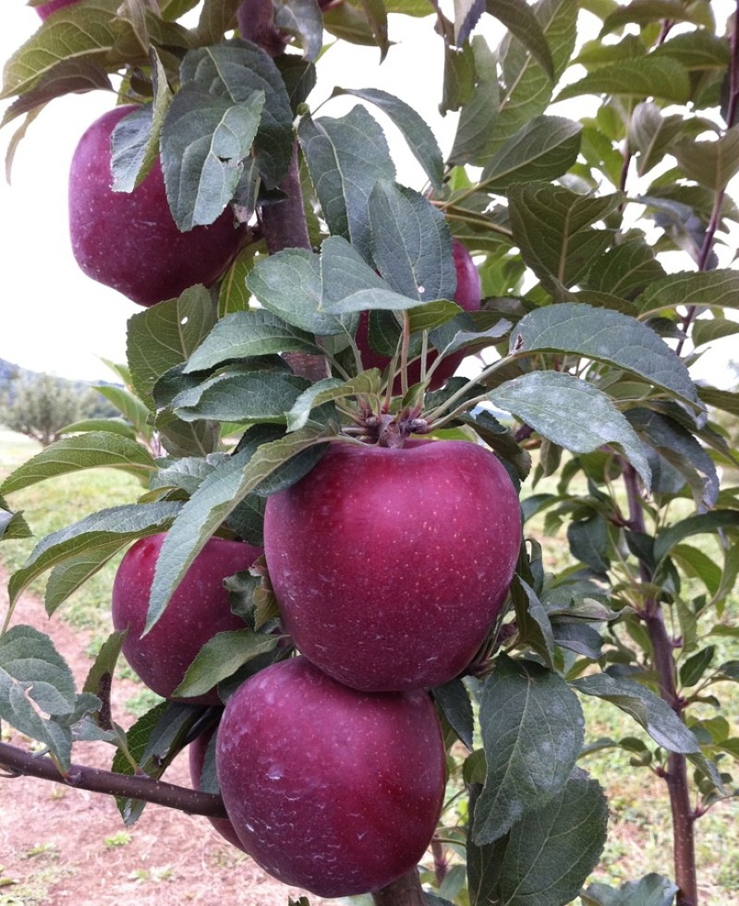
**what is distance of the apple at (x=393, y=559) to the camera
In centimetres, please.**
Approximately 38.8 cm.

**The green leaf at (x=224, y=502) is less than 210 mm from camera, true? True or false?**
false

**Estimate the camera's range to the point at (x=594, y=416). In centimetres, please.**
Depth: 35.9 cm.

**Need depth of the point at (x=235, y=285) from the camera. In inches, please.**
Estimated at 21.5 in.

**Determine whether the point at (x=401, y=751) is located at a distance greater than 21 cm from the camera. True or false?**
true

